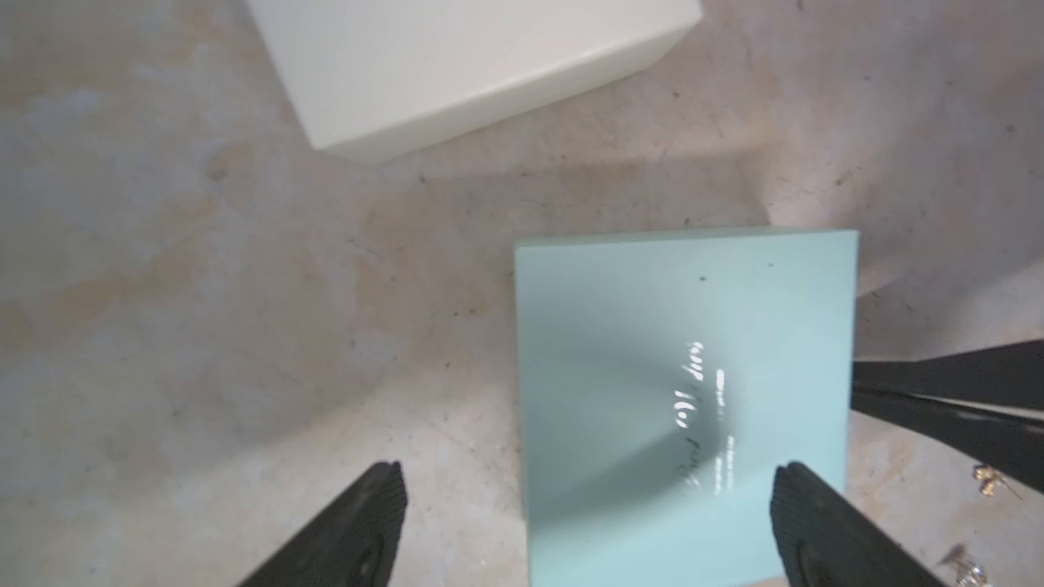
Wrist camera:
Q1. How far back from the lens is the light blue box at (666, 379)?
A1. Around 3.9 inches

